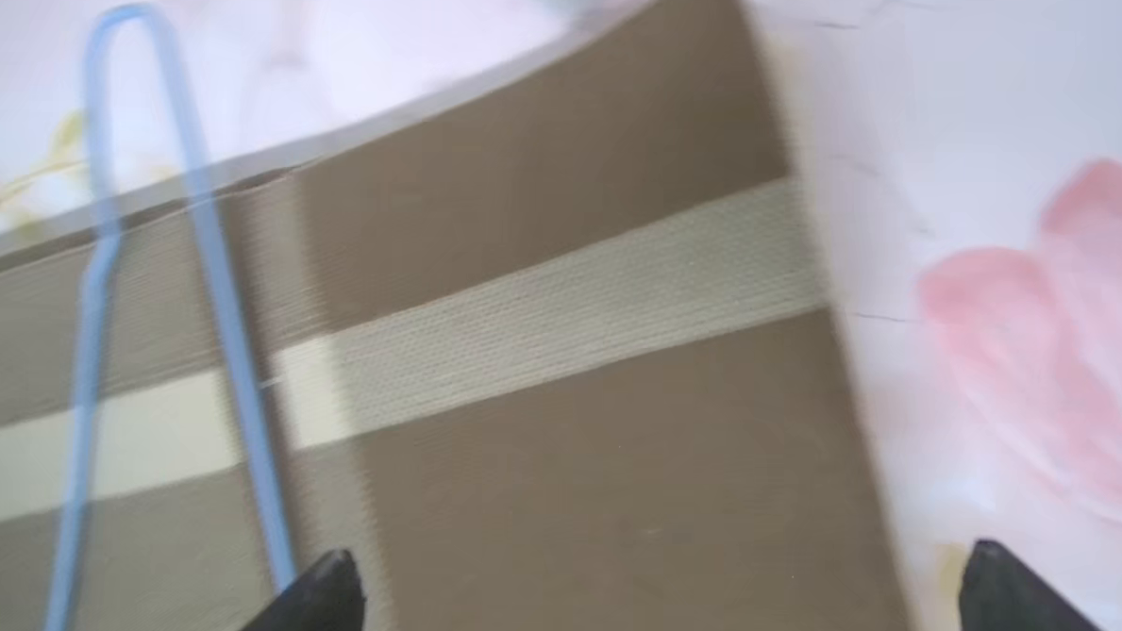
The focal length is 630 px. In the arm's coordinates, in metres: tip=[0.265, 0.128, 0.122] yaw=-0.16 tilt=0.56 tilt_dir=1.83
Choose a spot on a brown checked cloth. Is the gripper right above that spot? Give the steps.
Brown checked cloth: pixel (560, 397)
Going straight down, the gripper lands at: (733, 431)
Gap right in the picture ≈ -0.053 m
Gap up in the picture ≈ 0.006 m
Picture right, in the arm's axes = (cos(yaw), sin(yaw)) = (cos(-0.16), sin(-0.16)) = (0.987, -0.159)
Picture up, in the arm's axes = (-sin(yaw), cos(yaw)) = (0.159, 0.987)
Move = gap right · picture right + gap up · picture up = -0.053 · (0.987, -0.159) + 0.006 · (0.159, 0.987) = (-0.051, 0.014) m
Target = tip + move = (0.265, 0.128) + (-0.051, 0.014) = (0.214, 0.142) m
Length of the move = √((-0.051)² + 0.014²) = 0.053 m
Lined up (within 0.02 m)? 0.053 ≥ 0.02, so no
